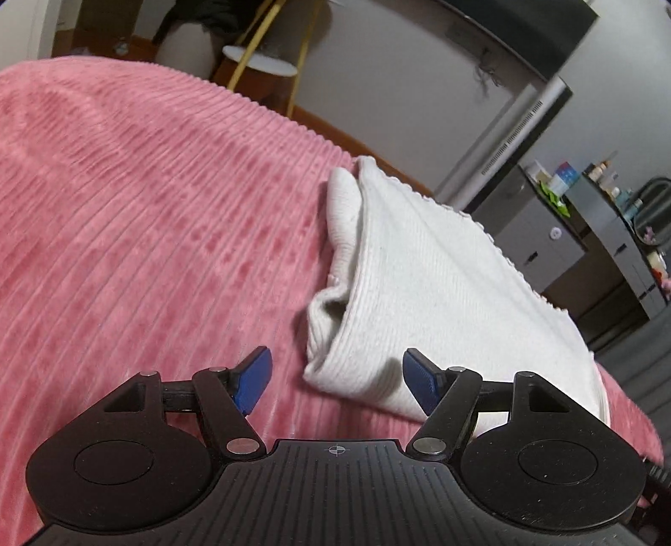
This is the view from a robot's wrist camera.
camera-nearest of pixel <130, 156> and pixel <495, 94> - Pixel <130, 156>.
greater camera distance (pixel <313, 112>, pixel <395, 428>) - Pixel <313, 112>.
camera-to-pixel <311, 31> distance - 118.6 centimeters.
